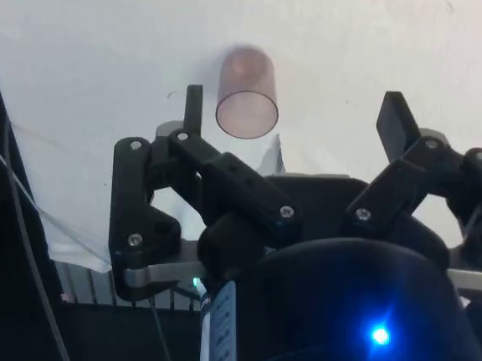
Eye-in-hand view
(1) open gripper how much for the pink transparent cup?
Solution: 60 millimetres
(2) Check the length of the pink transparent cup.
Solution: 111 millimetres
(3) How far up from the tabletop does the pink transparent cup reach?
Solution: 88 millimetres
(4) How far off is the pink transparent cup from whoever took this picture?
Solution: 556 millimetres
